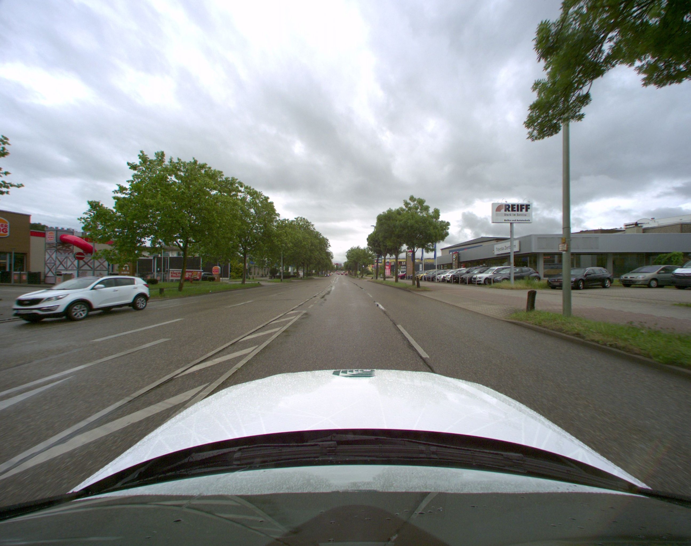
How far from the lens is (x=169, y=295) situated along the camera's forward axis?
60.7ft

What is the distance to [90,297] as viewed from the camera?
10015 mm

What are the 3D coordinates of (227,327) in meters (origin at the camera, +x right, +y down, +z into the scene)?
(-3.56, 1.59, 7.46)

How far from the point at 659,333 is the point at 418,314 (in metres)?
5.43

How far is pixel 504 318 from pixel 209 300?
617 inches

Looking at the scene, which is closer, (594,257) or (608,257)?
(608,257)

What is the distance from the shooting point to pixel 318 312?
9.98 meters

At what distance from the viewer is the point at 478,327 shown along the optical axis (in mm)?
6764

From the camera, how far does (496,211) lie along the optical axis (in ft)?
62.7

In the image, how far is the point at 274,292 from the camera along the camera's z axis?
69.4 ft

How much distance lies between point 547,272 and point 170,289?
1319 inches

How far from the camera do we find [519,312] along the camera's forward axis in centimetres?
794

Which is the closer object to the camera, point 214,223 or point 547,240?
point 214,223

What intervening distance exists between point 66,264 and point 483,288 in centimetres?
3527

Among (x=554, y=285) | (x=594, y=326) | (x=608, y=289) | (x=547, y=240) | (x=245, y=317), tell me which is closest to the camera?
(x=594, y=326)

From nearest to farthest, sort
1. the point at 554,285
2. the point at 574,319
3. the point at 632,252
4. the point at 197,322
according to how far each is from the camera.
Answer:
1. the point at 574,319
2. the point at 197,322
3. the point at 554,285
4. the point at 632,252

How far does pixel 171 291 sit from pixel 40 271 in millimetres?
18332

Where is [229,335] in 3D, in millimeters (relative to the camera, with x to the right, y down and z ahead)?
(-2944, 1547, 6326)

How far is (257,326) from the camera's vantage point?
24.8 ft

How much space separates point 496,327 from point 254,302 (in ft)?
36.1

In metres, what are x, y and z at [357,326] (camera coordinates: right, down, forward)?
(0.21, 1.51, 7.19)

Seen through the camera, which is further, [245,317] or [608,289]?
[608,289]

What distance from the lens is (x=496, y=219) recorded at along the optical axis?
1910cm
